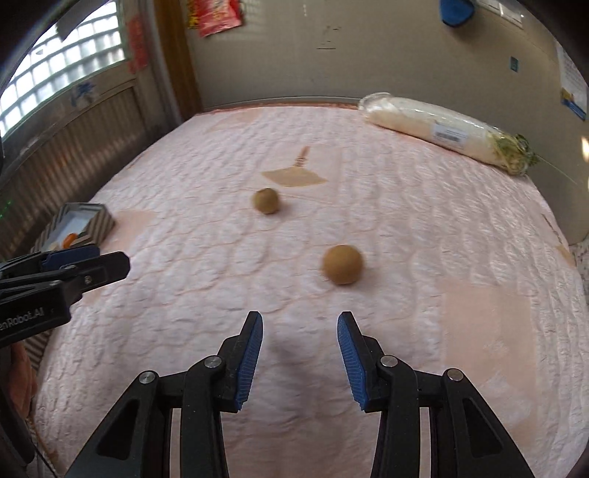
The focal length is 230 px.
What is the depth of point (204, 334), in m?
0.14
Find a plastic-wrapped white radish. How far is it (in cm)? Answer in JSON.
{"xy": [469, 136], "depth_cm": 23.2}
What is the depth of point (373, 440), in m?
0.09
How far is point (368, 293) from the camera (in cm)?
14.9
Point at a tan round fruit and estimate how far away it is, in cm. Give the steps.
Pixel: (342, 261)
Opposite edges: (322, 264), (363, 264)
Size in the image = 363 - 322 = 41 px
Real size: about 2.7 cm
Depth = focal length * real size / size in the image = 230 * 2.7 / 41 = 15.1 cm
